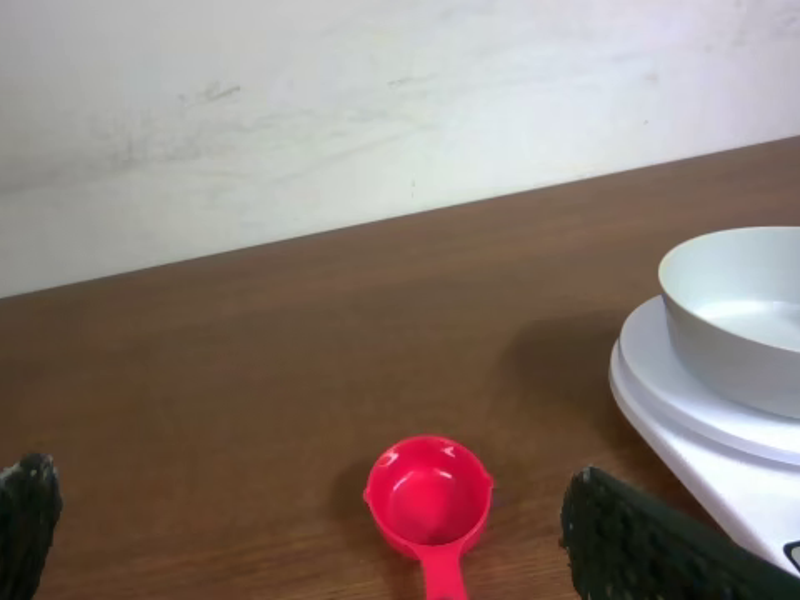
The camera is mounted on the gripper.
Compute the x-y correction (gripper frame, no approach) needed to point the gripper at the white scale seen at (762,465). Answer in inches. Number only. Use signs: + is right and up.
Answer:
7.8, -3.9
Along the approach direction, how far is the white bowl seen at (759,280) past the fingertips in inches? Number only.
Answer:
8.3
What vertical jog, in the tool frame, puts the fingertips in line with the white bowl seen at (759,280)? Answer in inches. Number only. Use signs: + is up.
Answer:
-2.1
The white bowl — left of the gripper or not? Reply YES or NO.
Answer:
NO.
